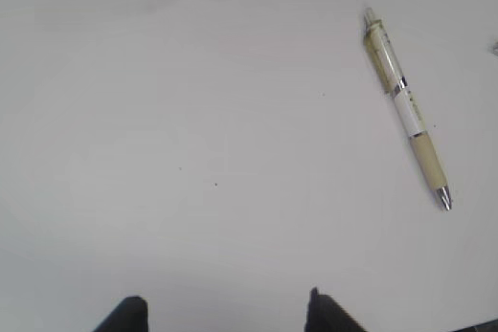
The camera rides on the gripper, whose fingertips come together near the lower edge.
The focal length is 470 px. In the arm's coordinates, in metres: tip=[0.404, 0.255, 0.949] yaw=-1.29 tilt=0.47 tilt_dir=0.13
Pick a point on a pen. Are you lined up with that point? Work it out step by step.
Pen: at (376, 41)
Going straight down, the gripper lands at: (200, 282)
Error right in the picture ≈ 0.118 m
Error up in the picture ≈ 0.165 m
Picture right, in the arm's axes = (cos(yaw), sin(yaw)) = (cos(-1.29), sin(-1.29)) = (0.277, -0.961)
Picture up, in the arm's axes = (-sin(yaw), cos(yaw)) = (0.961, 0.277)
Move = error right × picture right + error up × picture up = 0.118 × (0.277, -0.961) + 0.165 × (0.961, 0.277) = (0.191, -0.068) m
Target = tip + move = (0.404, 0.255) + (0.191, -0.068) = (0.595, 0.187) m
Distance to move = √(0.191² + (-0.068)²) = 0.203 m
Lined up (within 0.02 m)? 0.203 ≥ 0.02, so no
